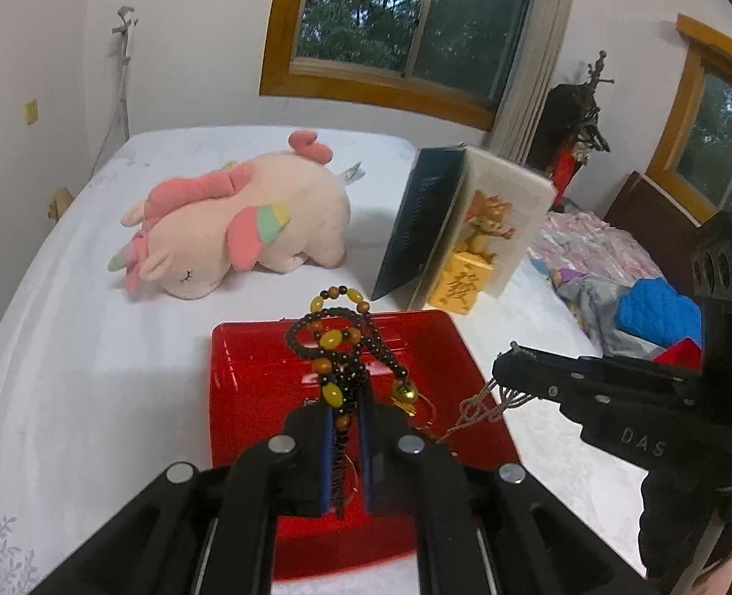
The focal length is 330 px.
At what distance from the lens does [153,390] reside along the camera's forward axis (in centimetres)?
27.9

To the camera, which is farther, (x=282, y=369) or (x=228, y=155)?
(x=228, y=155)

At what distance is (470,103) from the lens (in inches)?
70.03

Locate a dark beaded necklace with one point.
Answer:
[331,340]

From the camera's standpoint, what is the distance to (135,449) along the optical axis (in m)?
0.23

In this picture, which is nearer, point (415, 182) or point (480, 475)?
point (480, 475)

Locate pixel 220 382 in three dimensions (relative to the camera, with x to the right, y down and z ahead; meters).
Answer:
(-0.136, 0.080, 0.280)

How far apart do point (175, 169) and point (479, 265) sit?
2.250 feet

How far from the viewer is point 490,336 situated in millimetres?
449

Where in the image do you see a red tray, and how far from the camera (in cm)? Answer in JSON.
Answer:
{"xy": [248, 379], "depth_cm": 32.2}

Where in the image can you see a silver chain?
(472,409)

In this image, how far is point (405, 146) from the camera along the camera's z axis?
1044mm

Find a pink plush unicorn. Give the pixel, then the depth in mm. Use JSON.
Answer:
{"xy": [237, 225], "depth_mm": 328}

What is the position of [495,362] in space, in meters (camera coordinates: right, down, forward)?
(0.072, 0.036, 0.169)

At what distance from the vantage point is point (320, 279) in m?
0.46

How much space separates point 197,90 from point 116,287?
1.43 m

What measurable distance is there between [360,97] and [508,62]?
112.0cm

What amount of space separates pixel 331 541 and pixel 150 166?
0.84 meters

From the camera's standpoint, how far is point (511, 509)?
0.06 metres

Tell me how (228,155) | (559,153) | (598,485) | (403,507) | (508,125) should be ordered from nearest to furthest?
(403,507)
(598,485)
(228,155)
(508,125)
(559,153)

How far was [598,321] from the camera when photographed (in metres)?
0.74
